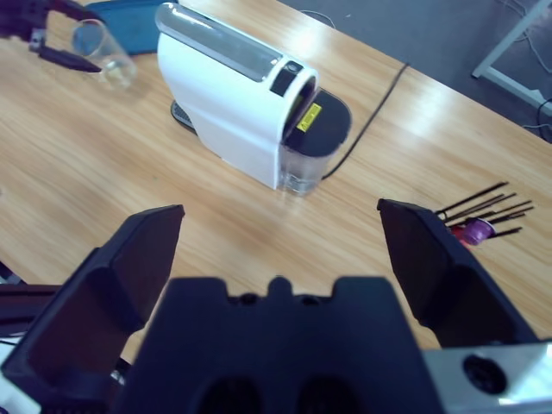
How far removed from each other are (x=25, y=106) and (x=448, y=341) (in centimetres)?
79.3

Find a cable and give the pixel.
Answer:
(383, 101)

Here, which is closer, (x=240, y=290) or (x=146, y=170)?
(x=240, y=290)

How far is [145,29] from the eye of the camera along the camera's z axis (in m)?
0.580

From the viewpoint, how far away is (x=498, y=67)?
156.2cm

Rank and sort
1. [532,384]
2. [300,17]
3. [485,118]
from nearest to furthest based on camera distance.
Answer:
[532,384]
[485,118]
[300,17]

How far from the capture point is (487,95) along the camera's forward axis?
1.496 meters

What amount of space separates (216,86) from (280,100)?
89 millimetres

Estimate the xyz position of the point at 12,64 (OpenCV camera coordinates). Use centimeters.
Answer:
(-61.8, -35.4, 54.8)

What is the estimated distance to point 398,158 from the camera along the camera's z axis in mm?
523

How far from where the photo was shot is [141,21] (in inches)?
23.04

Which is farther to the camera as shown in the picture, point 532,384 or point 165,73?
point 165,73

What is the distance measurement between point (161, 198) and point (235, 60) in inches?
11.40

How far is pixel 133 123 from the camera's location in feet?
1.705

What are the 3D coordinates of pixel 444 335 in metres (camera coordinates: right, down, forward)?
(0.051, 0.037, 0.080)

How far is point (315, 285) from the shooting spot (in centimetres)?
45.3

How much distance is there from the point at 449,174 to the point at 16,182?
2.799 feet

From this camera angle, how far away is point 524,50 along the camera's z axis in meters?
1.614
